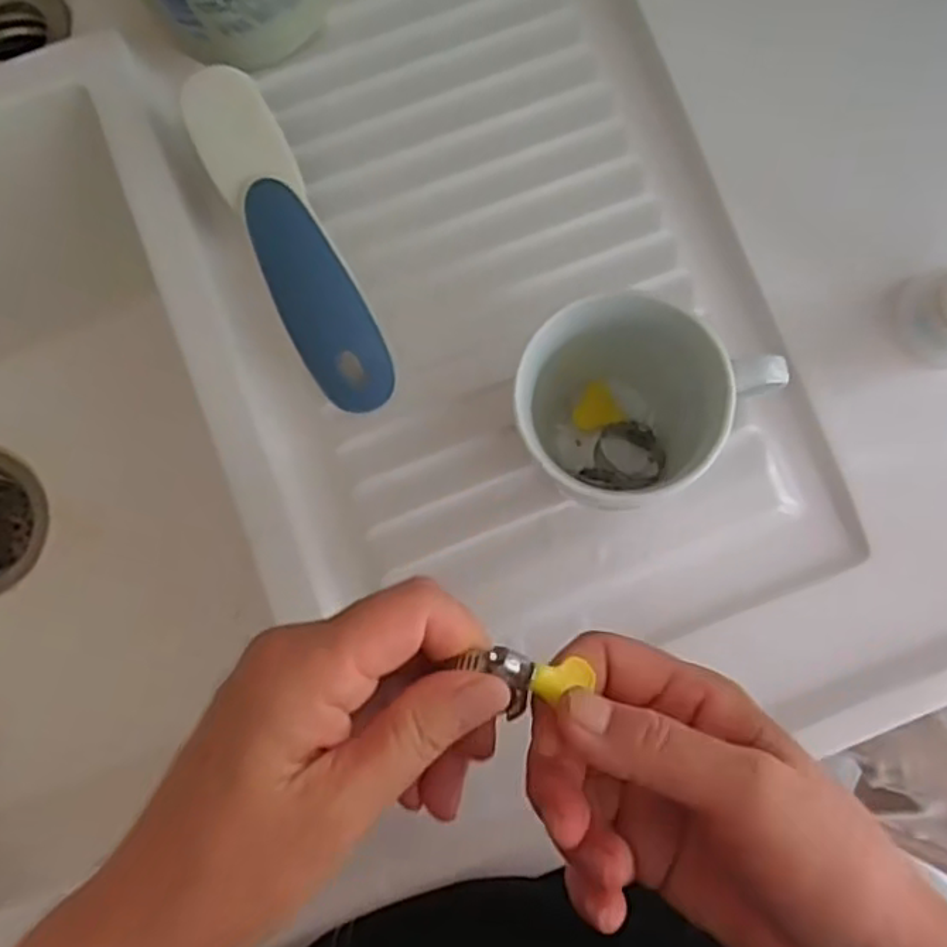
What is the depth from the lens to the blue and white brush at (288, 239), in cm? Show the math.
Edge pixels: (204, 69), (374, 411)
Actual size parallel to the image plane ≈ 18.0 cm
Apparent size = √((374 − 204)² + (411 − 69)²) = 382 px
Focal length ≈ 820 px
Distance from the camera = focal length × actual size / apparent size = 820 × 18.0 / 382 = 38.6 cm
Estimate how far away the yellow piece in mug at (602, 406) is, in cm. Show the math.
Edge pixels: (571, 415), (627, 415)
Actual size parallel to the image plane ≈ 2.6 cm
Apparent size = 627 − 571 = 56 px
Distance from the camera = focal length × actual size / apparent size = 820 × 2.6 / 56 = 38.1 cm
